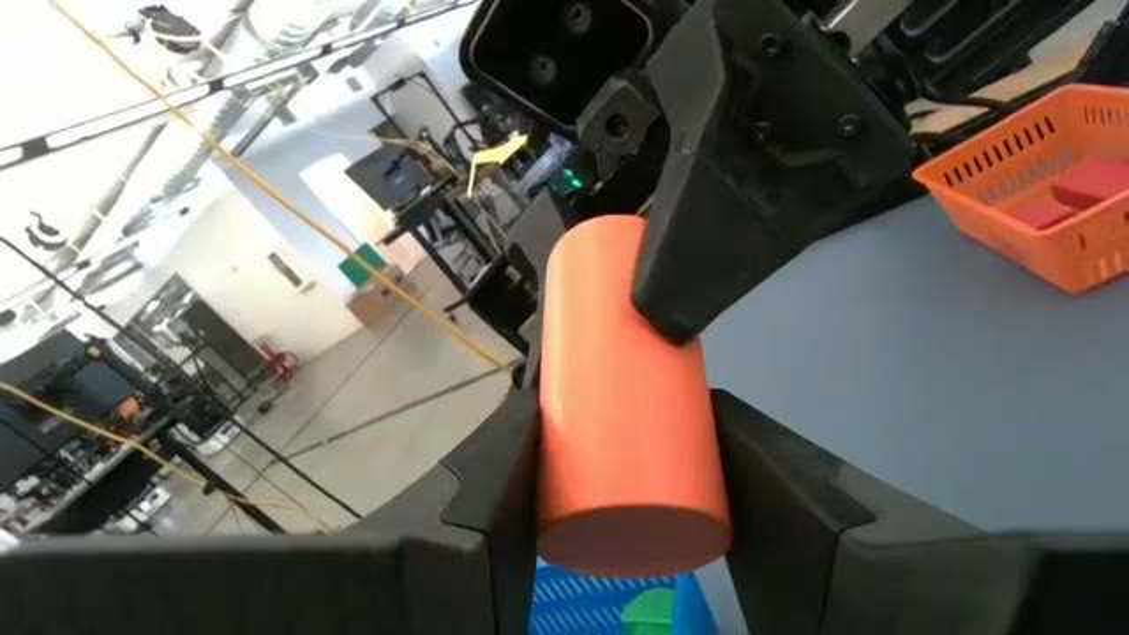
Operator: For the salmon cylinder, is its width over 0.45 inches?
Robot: Yes
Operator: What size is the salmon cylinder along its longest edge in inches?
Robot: 2.6
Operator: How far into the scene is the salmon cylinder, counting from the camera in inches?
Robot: 3.1
